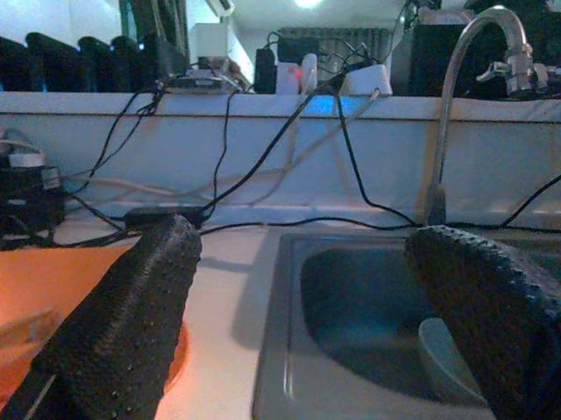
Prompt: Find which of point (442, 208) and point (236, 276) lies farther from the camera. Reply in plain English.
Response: I'd go with point (442, 208).

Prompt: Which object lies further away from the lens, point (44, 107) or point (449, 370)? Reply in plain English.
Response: The farther one is point (44, 107).

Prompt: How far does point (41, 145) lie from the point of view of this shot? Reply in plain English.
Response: Estimated at 649 millimetres.

